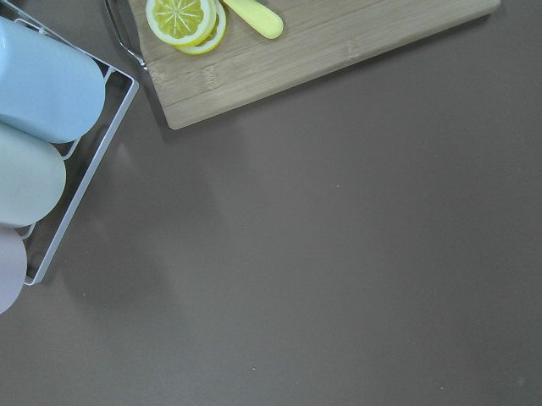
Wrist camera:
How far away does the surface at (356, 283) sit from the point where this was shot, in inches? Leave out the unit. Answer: 15.3
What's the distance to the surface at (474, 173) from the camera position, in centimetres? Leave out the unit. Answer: 38.2
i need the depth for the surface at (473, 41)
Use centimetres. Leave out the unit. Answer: 37.7
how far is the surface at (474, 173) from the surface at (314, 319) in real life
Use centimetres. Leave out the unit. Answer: 21.2
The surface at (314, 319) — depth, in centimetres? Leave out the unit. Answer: 39.2
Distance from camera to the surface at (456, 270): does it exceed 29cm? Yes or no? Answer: Yes.
